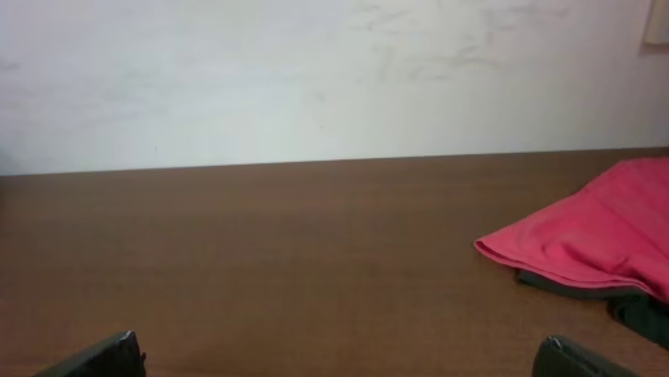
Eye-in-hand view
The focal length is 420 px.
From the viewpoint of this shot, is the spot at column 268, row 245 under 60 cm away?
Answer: Yes.
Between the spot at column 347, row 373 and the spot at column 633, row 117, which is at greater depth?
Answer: The spot at column 633, row 117.
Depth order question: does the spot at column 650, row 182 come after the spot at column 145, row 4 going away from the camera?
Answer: No.
